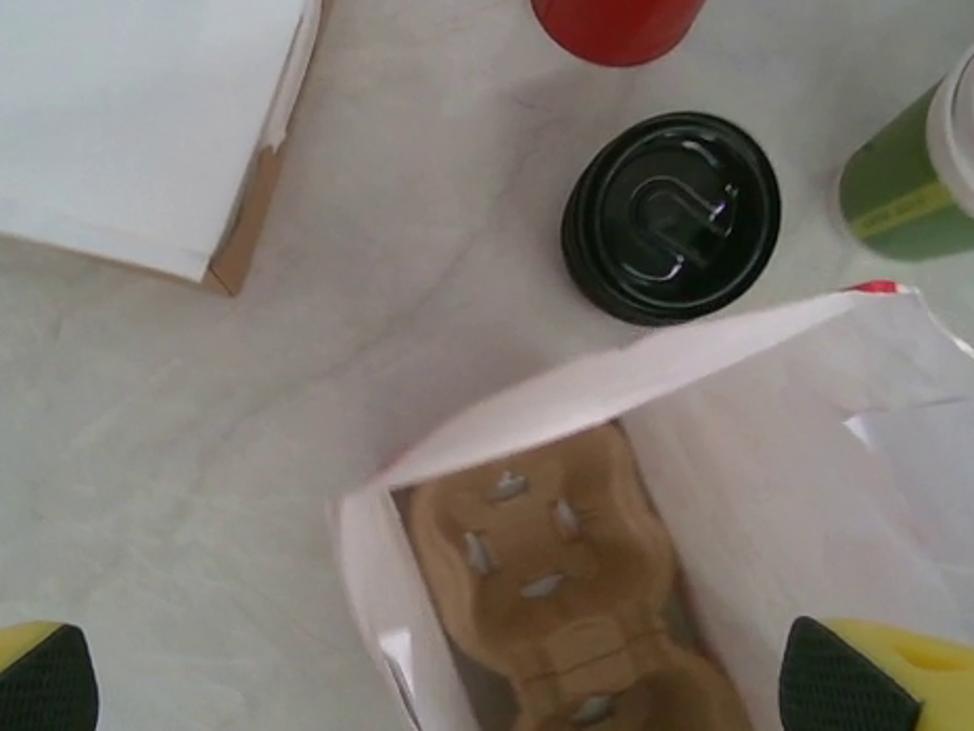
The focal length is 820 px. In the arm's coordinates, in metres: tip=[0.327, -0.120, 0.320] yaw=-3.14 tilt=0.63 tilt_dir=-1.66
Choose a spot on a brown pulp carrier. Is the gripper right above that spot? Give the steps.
Brown pulp carrier: at (590, 686)
Going straight down, the gripper lands at: (389, 539)
Gap right in the image ≈ 0.082 m
Gap up in the image ≈ -0.058 m
Image right, in the arm's axes = (cos(yaw), sin(yaw)) = (cos(-3.14), sin(-3.14)) = (-1.000, -0.002)
Image up, in the arm's axes = (-sin(yaw), cos(yaw)) = (0.002, -1.000)
Move = gap right * image right + gap up * image up = 0.082 * (-1.000, -0.002) + (-0.058) * (0.002, -1.000) = (-0.082, 0.058) m
New position = tip + move = (0.327, -0.120) + (-0.082, 0.058) = (0.245, -0.062) m
Length of the move = sqrt((-0.082)^2 + 0.058^2) = 0.100 m
Lined up (within 0.02 m)? 0.100 >= 0.02, so no
